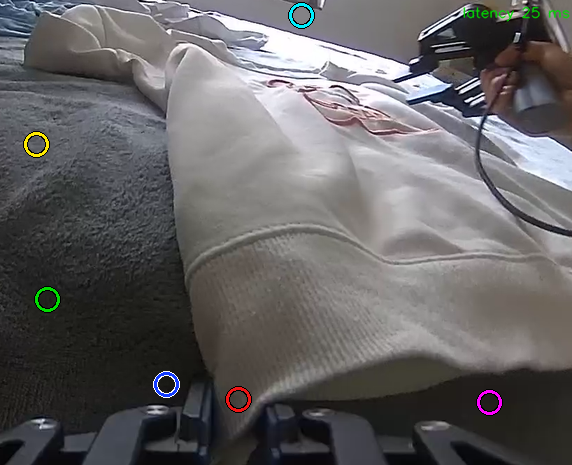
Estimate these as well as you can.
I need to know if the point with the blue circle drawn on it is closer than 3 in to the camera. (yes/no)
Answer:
No
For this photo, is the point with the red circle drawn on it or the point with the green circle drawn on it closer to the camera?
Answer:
point with the red circle drawn on it
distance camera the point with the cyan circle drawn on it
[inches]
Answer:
92.4
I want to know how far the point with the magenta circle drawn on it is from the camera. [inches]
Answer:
6.9
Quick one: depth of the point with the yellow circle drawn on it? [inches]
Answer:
9.0
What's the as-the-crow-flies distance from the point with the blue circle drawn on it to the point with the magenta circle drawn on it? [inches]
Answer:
4.6
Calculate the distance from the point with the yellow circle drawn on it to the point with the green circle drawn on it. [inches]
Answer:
4.2
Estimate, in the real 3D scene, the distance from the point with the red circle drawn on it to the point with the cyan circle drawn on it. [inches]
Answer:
97.2
